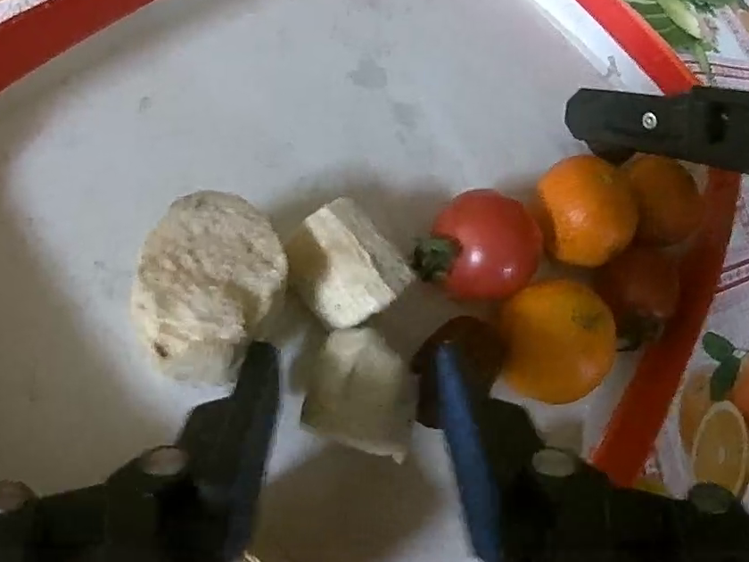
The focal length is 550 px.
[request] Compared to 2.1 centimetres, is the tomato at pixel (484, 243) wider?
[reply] Yep.
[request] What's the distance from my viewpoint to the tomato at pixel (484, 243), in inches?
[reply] 5.5 inches.
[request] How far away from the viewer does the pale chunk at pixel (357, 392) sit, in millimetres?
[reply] 109 millimetres.
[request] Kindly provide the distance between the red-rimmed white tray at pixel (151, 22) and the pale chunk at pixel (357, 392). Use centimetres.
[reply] 13.1 centimetres.
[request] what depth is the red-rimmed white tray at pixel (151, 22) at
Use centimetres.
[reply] 16.2 centimetres.
